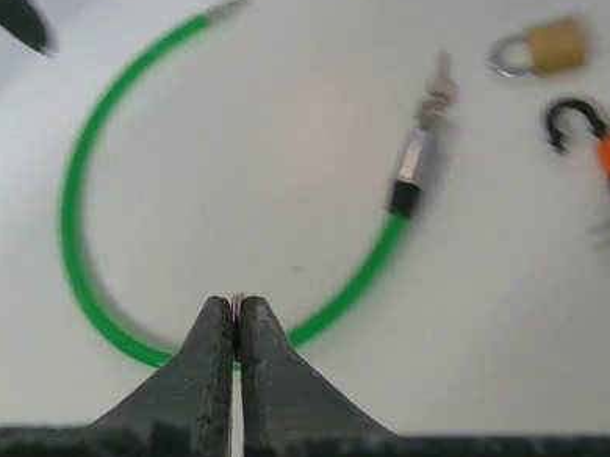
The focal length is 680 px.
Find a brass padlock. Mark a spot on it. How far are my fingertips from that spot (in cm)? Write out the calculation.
Where the fingertips would meet: at (236, 310), depth ≈ 14.9 cm
Brass padlock: at (554, 39), depth ≈ 44.1 cm
Forward = object depth - fingertip depth = 44.1 - 14.9 = 29.2 cm
Right of the fingertips ≈ 20.7 cm
Down from the fingertips ≈ -14.3 cm
Straight-line distance = √(forward² + right² + down²) = √(29.2² + 20.7² + (-14.3)²) = 38.5 cm
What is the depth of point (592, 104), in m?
0.43
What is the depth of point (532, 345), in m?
0.39
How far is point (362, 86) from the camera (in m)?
0.49
